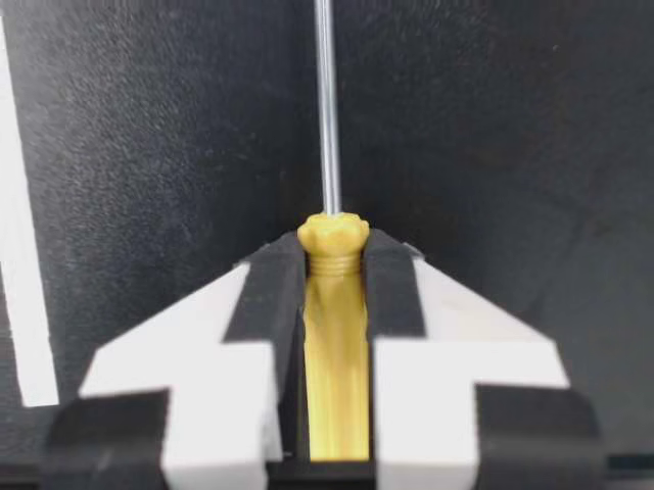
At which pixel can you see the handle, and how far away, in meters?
[336,338], 0.124 meters

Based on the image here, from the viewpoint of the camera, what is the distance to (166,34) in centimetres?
15.6

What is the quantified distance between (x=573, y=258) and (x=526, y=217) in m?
0.018

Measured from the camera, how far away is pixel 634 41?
6.46 inches

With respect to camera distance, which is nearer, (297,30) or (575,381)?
(297,30)

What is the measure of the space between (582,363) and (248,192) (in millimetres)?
103

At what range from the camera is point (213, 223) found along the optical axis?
16.6cm

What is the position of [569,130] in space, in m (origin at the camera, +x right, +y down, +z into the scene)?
(0.063, -0.032, 0.167)

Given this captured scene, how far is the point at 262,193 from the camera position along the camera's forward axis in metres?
0.165

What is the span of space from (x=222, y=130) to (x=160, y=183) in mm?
20

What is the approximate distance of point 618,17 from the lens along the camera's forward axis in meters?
0.162

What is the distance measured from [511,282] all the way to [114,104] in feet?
0.366

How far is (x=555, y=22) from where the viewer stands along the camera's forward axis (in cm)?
16.2

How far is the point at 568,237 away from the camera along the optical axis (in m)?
0.173

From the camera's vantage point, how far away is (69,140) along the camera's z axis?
16.0 centimetres

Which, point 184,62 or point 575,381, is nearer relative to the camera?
point 184,62

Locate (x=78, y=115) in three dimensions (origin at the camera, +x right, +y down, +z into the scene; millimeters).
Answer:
(-60, -34, 159)
